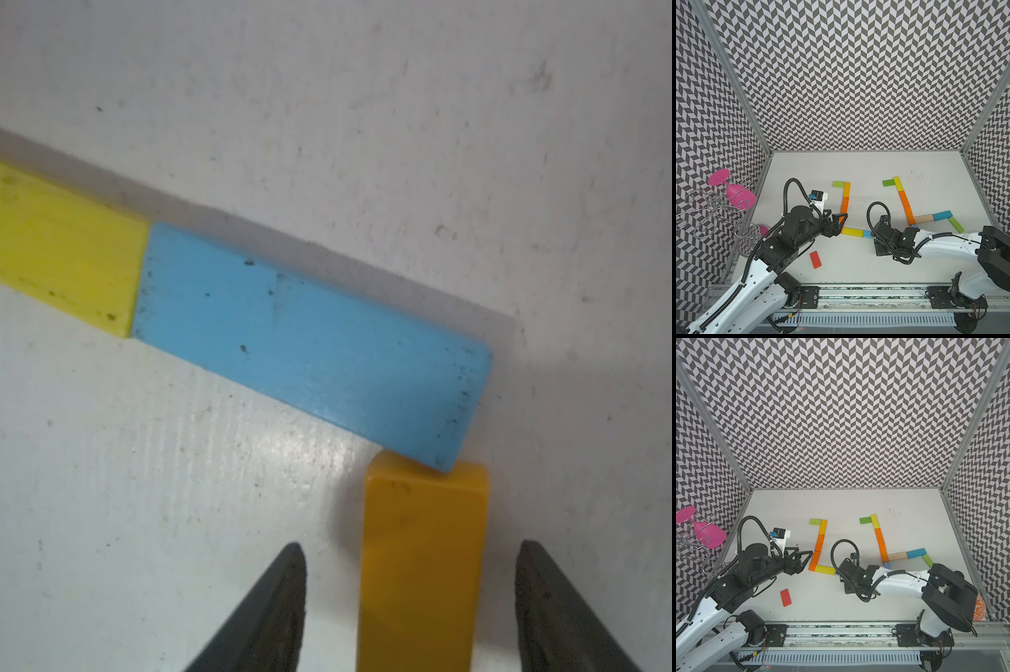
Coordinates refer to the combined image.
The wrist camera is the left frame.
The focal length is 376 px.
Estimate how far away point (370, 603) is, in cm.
8.6
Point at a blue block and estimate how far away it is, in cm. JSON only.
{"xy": [309, 349], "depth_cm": 8.5}
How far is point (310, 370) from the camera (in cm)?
8.5
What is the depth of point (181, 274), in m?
0.087
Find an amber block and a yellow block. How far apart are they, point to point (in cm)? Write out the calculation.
Amber block: pixel (422, 553), depth: about 8.3 cm
Yellow block: pixel (1, 221), depth: about 9.2 cm
Gap in the image plane: about 12.4 cm
Depth gap = 9.2 - 8.3 = 0.9 cm
Straight-line distance = sqrt(gap in the image plane^2 + depth gap^2) = sqrt(12.4^2 + 0.9^2) = 12.4 cm
